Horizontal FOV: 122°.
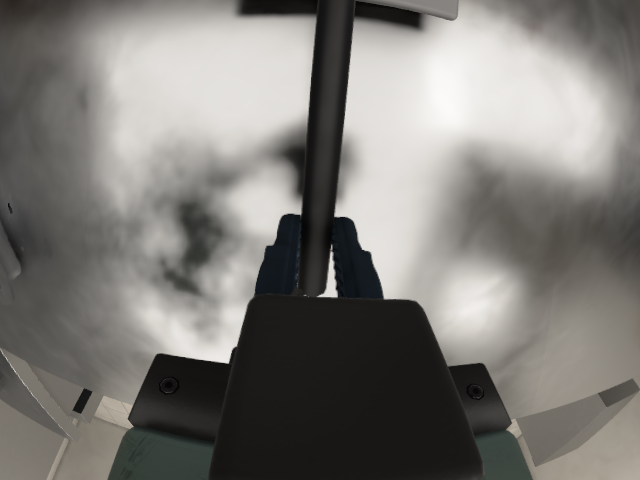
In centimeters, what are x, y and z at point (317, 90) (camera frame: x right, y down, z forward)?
(-0.1, -6.9, 12.7)

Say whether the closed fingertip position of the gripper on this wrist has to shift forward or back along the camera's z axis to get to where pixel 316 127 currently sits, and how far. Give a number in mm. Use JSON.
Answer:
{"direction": "back", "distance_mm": 35}

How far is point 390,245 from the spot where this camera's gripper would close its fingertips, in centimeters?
6.8

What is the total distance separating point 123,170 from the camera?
0.18 meters

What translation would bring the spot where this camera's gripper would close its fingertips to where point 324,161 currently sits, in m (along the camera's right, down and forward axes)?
(0.004, -0.031, -0.028)

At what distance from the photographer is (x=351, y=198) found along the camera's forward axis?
19.4cm

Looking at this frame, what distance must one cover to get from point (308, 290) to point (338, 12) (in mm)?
148

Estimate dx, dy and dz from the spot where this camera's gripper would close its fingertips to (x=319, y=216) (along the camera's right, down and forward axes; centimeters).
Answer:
(0.2, -0.6, -1.6)

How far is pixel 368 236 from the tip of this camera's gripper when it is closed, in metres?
0.05

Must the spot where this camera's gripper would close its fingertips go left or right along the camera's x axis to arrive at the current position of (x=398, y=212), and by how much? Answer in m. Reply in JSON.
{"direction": "right", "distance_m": 0.056}

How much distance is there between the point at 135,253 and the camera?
0.691ft

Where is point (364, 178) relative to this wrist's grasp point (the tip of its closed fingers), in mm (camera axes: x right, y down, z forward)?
(30, -33, 19)

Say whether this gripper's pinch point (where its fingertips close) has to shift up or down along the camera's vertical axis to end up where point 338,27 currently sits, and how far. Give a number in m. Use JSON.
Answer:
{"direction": "up", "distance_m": 0.090}

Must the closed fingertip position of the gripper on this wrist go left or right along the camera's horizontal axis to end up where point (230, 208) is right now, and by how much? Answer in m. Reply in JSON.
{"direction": "left", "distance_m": 0.059}

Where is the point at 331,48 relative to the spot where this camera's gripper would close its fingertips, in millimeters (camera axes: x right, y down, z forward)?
(7, -80, -52)

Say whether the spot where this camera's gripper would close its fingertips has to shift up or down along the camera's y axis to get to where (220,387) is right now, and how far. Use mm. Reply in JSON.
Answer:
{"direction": "down", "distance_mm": 37}

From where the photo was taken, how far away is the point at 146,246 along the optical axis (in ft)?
0.68

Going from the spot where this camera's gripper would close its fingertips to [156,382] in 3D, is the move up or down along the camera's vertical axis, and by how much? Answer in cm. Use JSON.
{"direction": "down", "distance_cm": 3.7}
